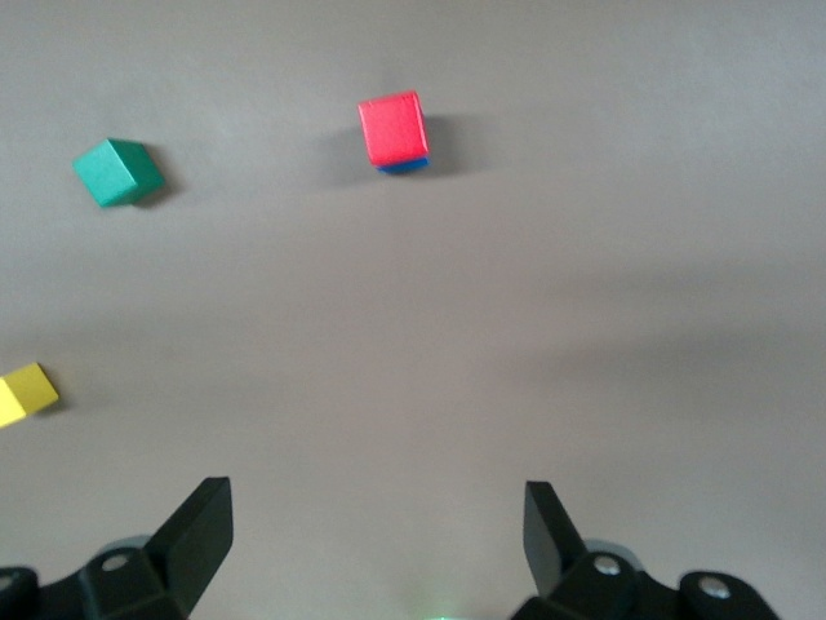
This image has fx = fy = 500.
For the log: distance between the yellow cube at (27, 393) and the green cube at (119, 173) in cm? About 29.4 centimeters.
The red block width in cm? About 5.0 centimeters.
